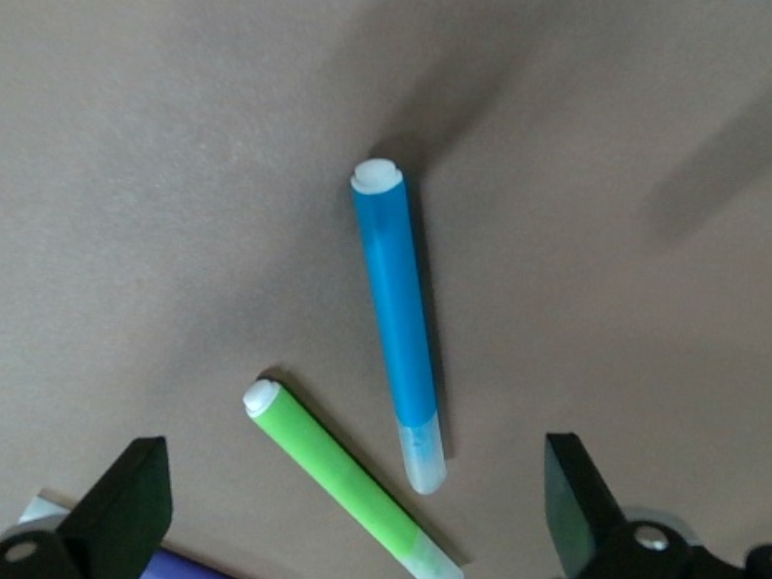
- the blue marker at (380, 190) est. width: 14 mm
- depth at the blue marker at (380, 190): 179 mm
